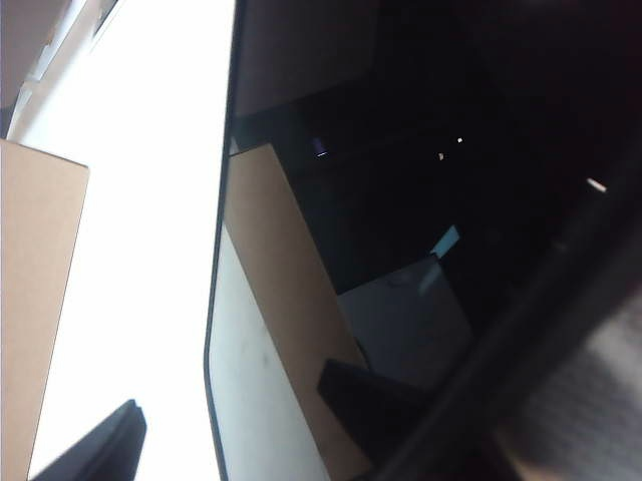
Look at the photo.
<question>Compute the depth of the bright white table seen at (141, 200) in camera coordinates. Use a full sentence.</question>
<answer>From where the picture was taken, the bright white table seen at (141, 200) is about 27.1 cm away.</answer>
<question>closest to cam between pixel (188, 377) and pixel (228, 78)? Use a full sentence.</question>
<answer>Weighing pixel (188, 377) against pixel (228, 78) for camera distance, the nearer is pixel (188, 377).</answer>
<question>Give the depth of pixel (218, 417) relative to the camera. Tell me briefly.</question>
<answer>Along the camera's viewing axis, pixel (218, 417) is 16.5 cm out.</answer>
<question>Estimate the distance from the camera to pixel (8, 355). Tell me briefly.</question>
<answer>Measured from the camera, pixel (8, 355) is 31.3 cm away.</answer>
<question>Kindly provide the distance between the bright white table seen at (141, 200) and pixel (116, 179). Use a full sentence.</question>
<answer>Measured in 3D, the distance from the bright white table seen at (141, 200) to pixel (116, 179) is 5.7 cm.</answer>
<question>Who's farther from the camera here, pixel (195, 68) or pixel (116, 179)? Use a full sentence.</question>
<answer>Seen from the camera, of pixel (195, 68) and pixel (116, 179) the further one is pixel (116, 179).</answer>
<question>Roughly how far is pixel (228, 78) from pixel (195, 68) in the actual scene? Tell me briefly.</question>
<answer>distance from pixel (228, 78) to pixel (195, 68) is roughly 4.7 cm</answer>
